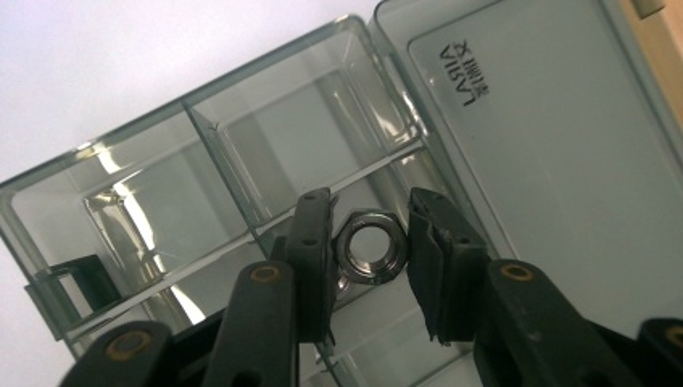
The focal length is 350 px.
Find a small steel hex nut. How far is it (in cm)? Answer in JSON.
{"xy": [368, 273], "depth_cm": 9.0}
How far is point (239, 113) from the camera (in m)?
0.150
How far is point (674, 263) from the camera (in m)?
0.166
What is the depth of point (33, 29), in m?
0.143
